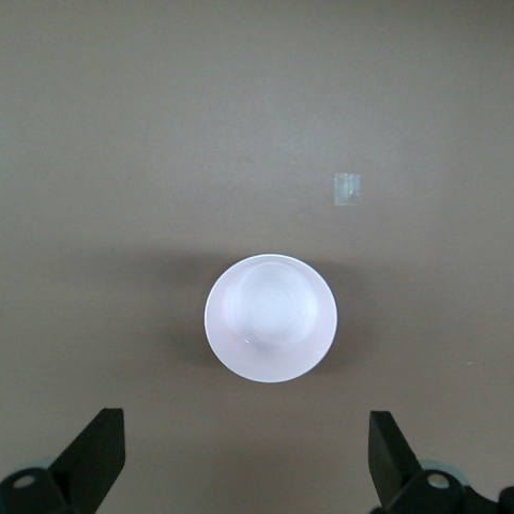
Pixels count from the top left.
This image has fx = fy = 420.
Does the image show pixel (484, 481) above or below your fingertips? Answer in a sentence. In the image, pixel (484, 481) is below the fingertips.
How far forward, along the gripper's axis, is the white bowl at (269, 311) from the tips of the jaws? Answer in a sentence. The white bowl at (269, 311) lies ahead of the gripper tips, along the gripper axis, by 25.4 cm.
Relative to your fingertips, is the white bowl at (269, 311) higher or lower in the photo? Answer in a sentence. In the photo, the white bowl at (269, 311) appears higher than the fingertips.
